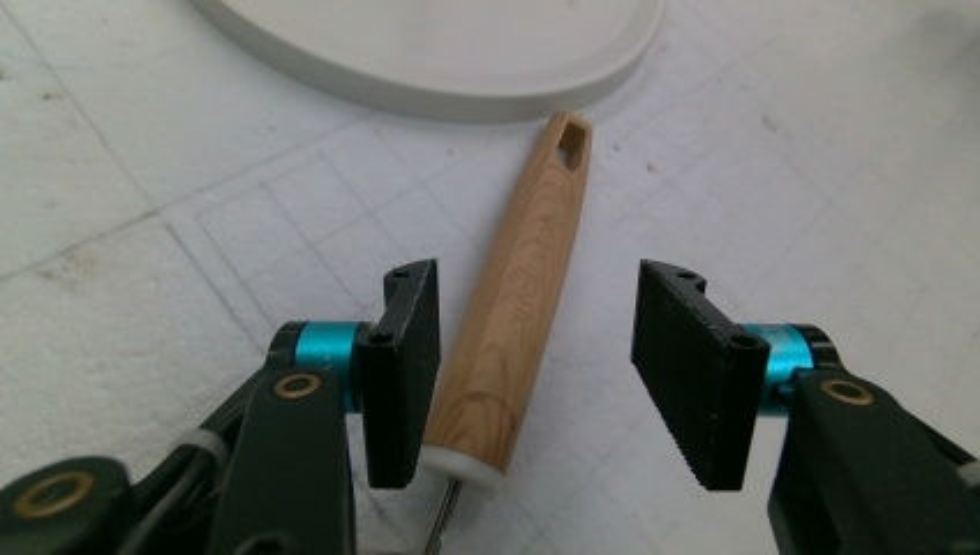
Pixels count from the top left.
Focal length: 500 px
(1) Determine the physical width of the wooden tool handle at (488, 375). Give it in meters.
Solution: 0.022 m
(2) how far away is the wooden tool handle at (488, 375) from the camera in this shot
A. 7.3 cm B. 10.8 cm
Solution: B.
